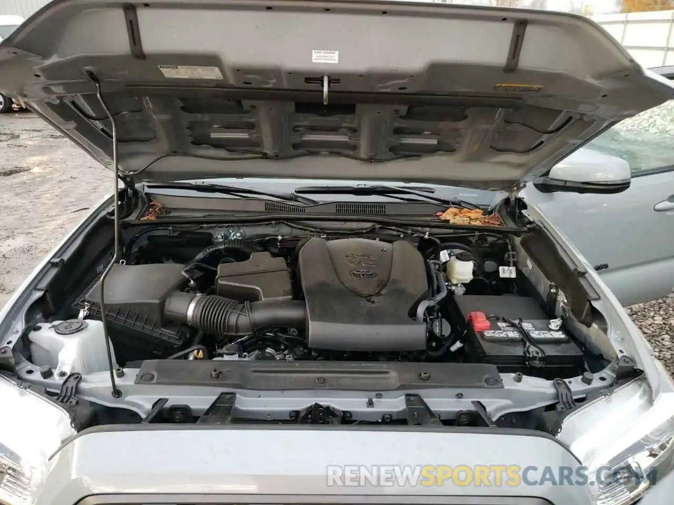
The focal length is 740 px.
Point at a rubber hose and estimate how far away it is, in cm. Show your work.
Pixel: (234, 313)
Edges: (164, 309), (305, 317)
Size in pixels = √((305 − 164)² + (317 − 309)²) = 141 px
Real size ≈ 32.8 cm
Depth = focal length × real size ÷ size in pixels = 740 × 32.8 ÷ 141 = 172.1 cm
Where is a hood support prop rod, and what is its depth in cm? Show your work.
Pixel: (116, 231)
Edges: (91, 72), (113, 396)
Size in pixels = √((113 − 91)² + (396 − 72)²) = 325 px
Real size ≈ 67.2 cm
Depth = focal length × real size ÷ size in pixels = 740 × 67.2 ÷ 325 = 153.0 cm
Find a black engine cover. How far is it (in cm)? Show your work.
Pixel: (363, 294)
Edges: (299, 270), (425, 324)
Size in pixels = √((425 − 299)² + (324 − 270)²) = 137 px
Real size ≈ 31.7 cm
Depth = focal length × real size ÷ size in pixels = 740 × 31.7 ÷ 137 = 171.2 cm
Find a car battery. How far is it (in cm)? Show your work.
Pixel: (510, 336)
Edges: (449, 308), (583, 361)
Size in pixels = √((583 − 449)² + (361 − 308)²) = 144 px
Real size ≈ 33.3 cm
Depth = focal length × real size ÷ size in pixels = 740 × 33.3 ÷ 144 = 171.1 cm
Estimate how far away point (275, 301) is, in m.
1.75
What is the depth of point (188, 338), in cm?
178.1
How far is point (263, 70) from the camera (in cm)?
151.1
